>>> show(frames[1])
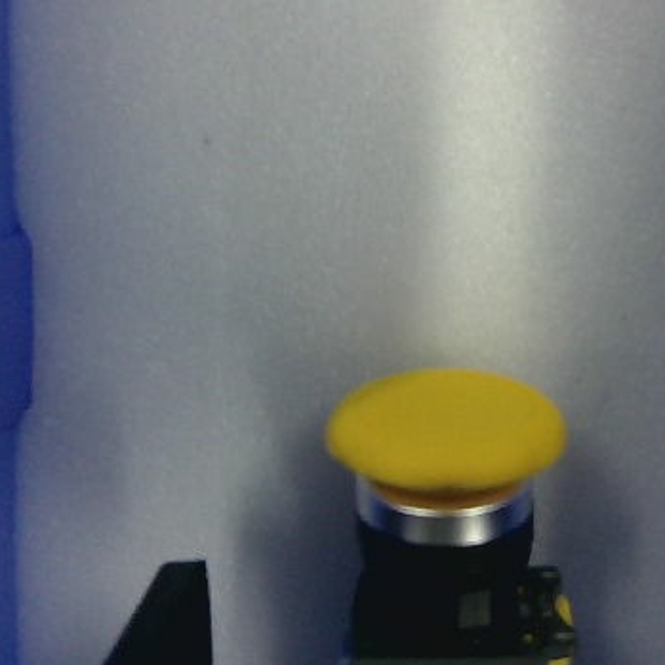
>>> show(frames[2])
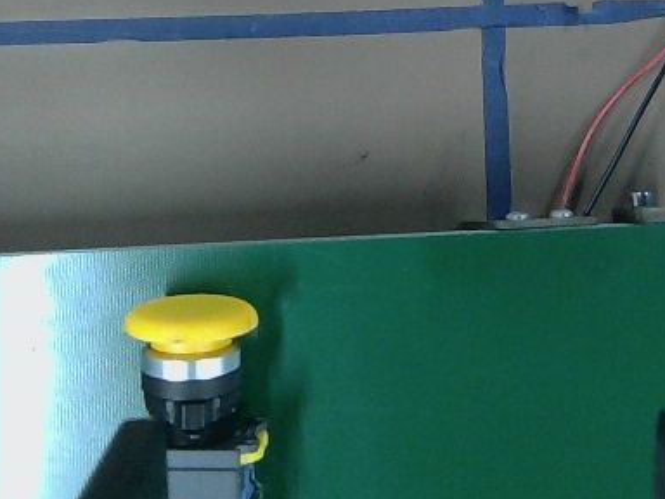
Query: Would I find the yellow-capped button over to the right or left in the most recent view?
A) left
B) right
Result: A)
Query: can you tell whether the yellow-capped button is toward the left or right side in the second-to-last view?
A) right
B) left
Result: A)
